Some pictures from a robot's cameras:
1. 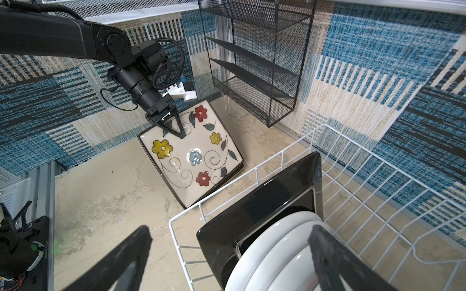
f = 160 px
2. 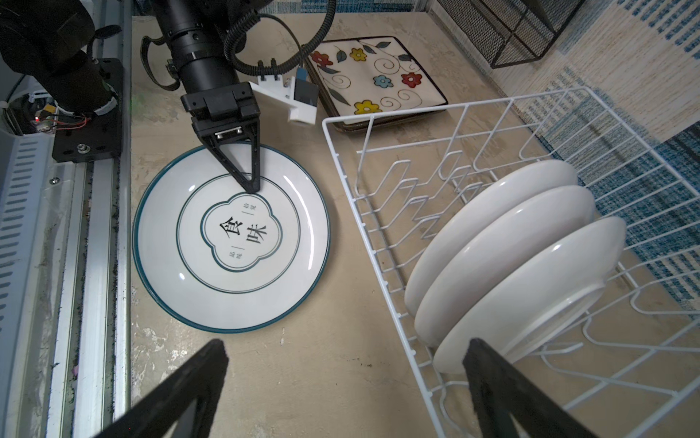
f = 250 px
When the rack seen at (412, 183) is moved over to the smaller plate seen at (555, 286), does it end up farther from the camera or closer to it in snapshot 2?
Closer.

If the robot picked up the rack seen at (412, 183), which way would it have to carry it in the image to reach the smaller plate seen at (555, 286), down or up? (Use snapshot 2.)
Down.

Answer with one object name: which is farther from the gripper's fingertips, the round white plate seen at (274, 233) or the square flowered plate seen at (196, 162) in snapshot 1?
The square flowered plate.

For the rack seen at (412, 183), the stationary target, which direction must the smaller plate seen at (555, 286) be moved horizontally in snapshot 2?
Left.

